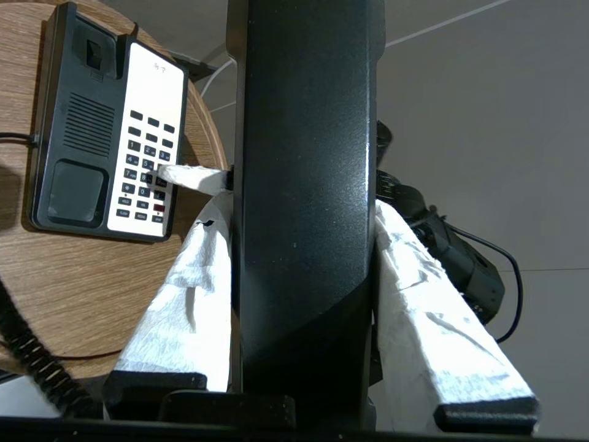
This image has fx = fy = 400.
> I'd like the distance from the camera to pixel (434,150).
0.854 m
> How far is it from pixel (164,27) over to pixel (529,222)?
0.732 m
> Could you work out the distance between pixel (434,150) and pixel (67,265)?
0.725 m
